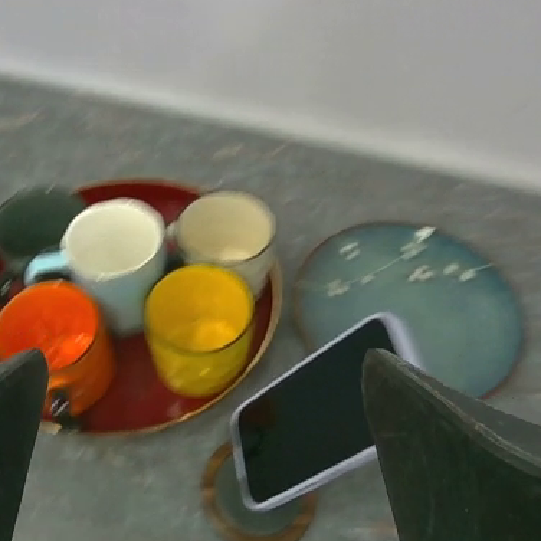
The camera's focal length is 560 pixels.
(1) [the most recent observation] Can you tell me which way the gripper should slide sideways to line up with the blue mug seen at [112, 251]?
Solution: Left
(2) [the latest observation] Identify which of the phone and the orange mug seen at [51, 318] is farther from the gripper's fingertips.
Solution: The orange mug
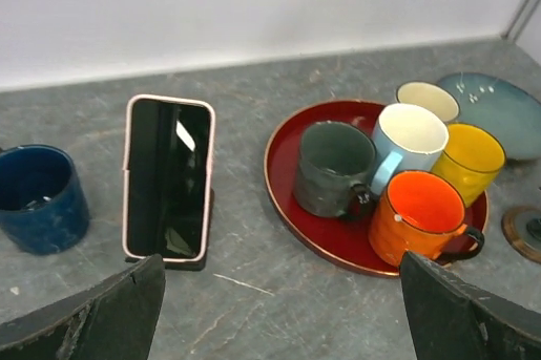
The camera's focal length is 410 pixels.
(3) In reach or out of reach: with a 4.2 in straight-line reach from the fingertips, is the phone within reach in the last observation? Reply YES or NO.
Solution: NO
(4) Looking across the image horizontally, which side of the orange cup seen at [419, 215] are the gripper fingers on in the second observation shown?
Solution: Left
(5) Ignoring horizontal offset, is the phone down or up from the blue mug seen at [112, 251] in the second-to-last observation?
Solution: Down
